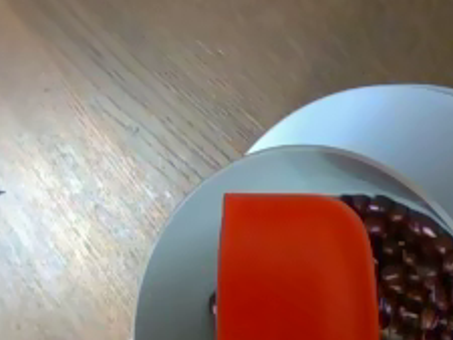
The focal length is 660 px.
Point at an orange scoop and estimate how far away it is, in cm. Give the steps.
Position in the image: (298, 330)
Endpoints: (216, 334), (377, 334)
Span in pixels = 377 − 216 = 161 px
Real span ≈ 3.0 cm
Distance = focal length × real span / span in pixels = 660 × 3.0 / 161 = 12.3 cm
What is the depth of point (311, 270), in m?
0.122
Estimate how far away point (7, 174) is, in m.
0.405
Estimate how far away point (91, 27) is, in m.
0.359
